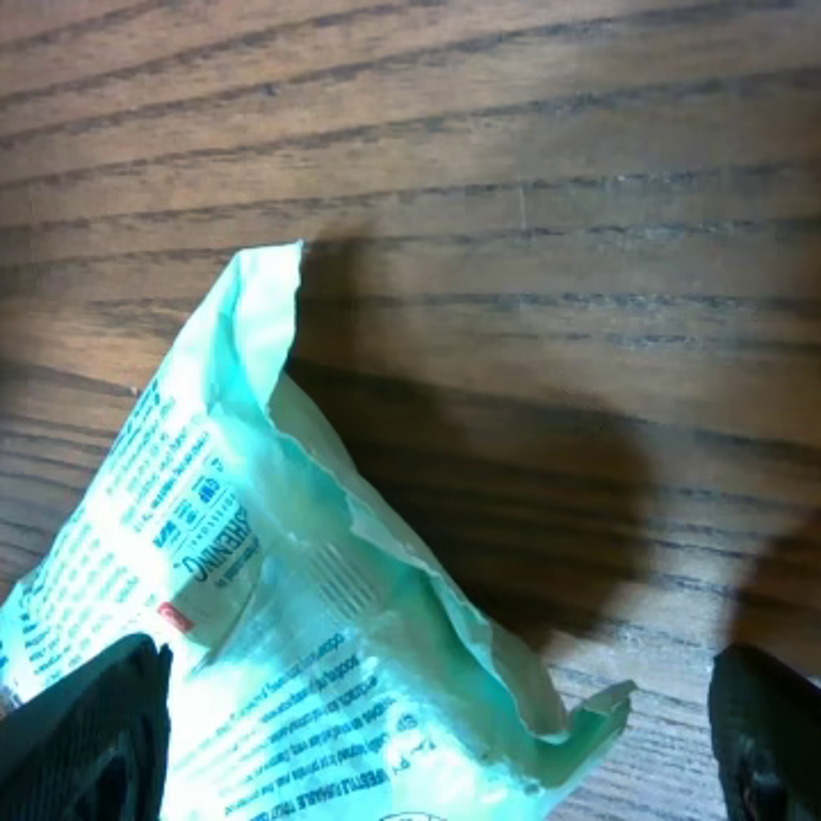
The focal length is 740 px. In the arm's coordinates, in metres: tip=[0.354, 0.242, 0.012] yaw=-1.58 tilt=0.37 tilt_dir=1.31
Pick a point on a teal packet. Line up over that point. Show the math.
Teal packet: pixel (366, 708)
Going straight down, the gripper lands at: (457, 678)
Gap right in the image: about -0.009 m
Gap up in the image: about -0.002 m
Image right, in the arm's axes = (cos(yaw), sin(yaw)) = (cos(-1.58), sin(-1.58)) = (-0.009, -1.000)
Image up, in the arm's axes = (-sin(yaw), cos(yaw)) = (1.000, -0.009)
Move = gap right * image right + gap up * image up = -0.009 * (-0.009, -1.000) + (-0.002) * (1.000, -0.009) = (-0.002, 0.009) m
Goal = tip + move = (0.354, 0.242) + (-0.002, 0.009) = (0.352, 0.251) m
Length of the move = sqrt((-0.002)^2 + 0.009^2) = 0.009 m
Lined up already (within 0.02 m)? 0.009 < 0.02, so yes
